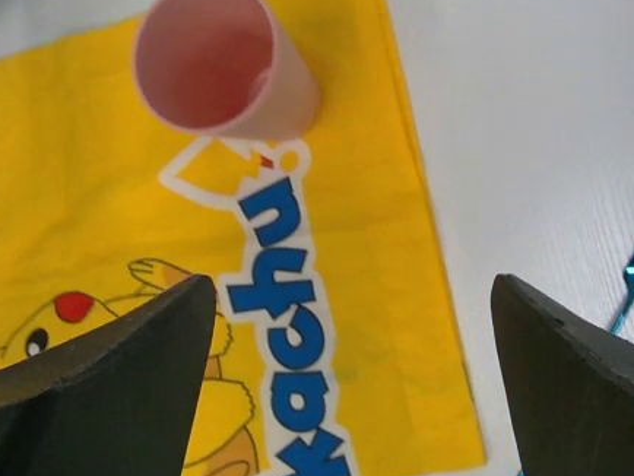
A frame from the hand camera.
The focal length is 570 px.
Please tell me the depth of the surface at (120, 339) as seen from the camera. Measure in cm. Round it.
Answer: about 10 cm
Estimate depth: the surface at (18, 246). Measure in cm. Round it.
Answer: about 50 cm
Q: distance between the surface at (297, 212) and the surface at (120, 339) (cm)? Round it.
Answer: about 33 cm
Determine the additional camera distance of the surface at (249, 448) over the surface at (566, 174). Measure in cm. Round it.
Answer: about 7 cm
What is the direct line distance between the surface at (249, 448) and the surface at (566, 174) (cm)? Round it.
Answer: about 31 cm
Say the depth of the surface at (363, 392). Measure in cm. Round it.
Answer: about 42 cm
